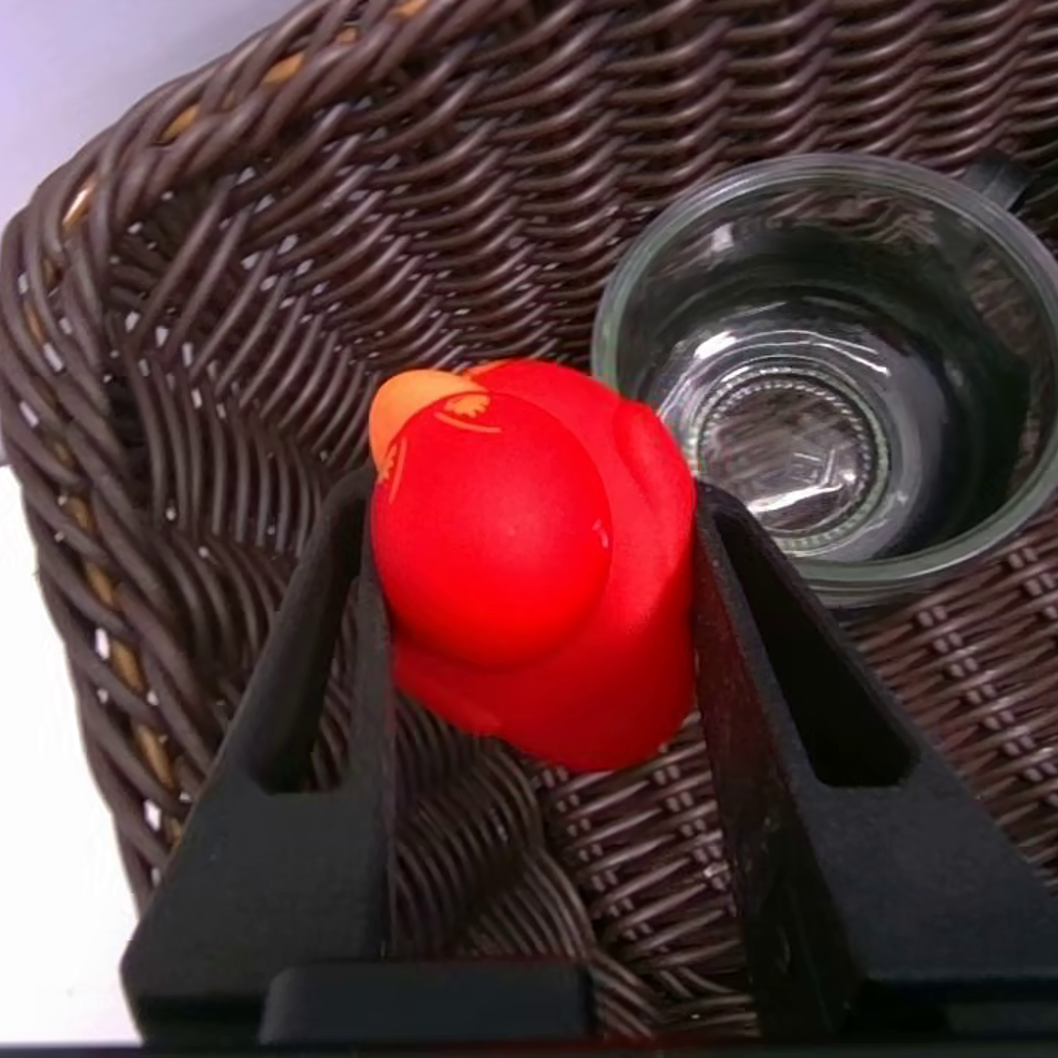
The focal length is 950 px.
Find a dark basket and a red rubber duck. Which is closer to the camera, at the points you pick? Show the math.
Dark basket: pixel (348, 215), depth: about 16.0 cm
Red rubber duck: pixel (531, 504), depth: about 9.7 cm
Comparison: 9.7 < 16.0
Closer: red rubber duck
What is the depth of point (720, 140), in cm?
17.6
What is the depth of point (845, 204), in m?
0.165
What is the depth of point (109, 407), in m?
0.129
